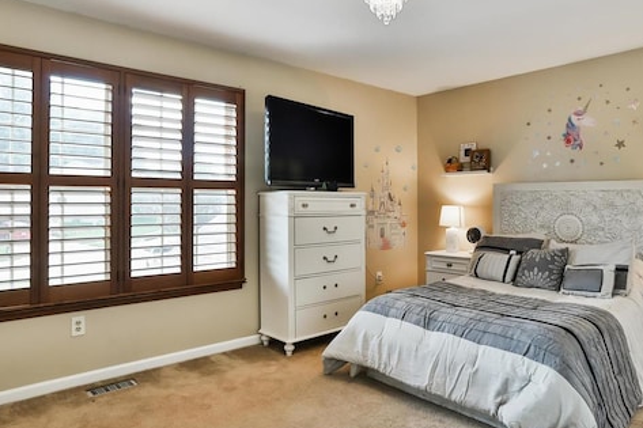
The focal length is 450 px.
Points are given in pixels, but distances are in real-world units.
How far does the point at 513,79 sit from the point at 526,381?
3.14 metres

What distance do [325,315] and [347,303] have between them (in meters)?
0.24

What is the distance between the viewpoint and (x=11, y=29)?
2836 mm

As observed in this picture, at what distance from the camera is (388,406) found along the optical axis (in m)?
2.66

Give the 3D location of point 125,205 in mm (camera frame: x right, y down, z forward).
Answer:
(-1324, -61, 3209)

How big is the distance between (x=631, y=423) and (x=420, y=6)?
267 centimetres

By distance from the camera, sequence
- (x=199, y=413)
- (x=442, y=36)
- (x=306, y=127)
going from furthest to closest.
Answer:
(x=306, y=127) > (x=442, y=36) > (x=199, y=413)

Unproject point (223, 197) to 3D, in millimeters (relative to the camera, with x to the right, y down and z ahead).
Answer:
(-774, -136, 3699)

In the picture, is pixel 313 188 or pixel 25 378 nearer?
pixel 25 378

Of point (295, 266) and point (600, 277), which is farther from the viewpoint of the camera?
point (295, 266)

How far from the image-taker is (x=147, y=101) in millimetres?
3299

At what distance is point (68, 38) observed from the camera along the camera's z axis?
9.91 ft

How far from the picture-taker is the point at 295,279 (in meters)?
3.58

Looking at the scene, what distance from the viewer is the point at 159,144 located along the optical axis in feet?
11.0

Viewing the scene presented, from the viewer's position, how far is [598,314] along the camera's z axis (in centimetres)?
246

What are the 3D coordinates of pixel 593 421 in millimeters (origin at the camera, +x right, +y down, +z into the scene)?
(1202, 918, 1946)

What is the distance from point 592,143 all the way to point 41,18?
13.7 ft

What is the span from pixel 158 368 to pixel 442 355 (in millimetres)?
2066

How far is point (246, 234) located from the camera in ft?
12.7

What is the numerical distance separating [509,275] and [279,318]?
1820mm

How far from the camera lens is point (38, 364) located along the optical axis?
298 cm

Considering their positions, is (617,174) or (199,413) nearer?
(199,413)

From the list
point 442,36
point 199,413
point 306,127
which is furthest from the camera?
point 306,127
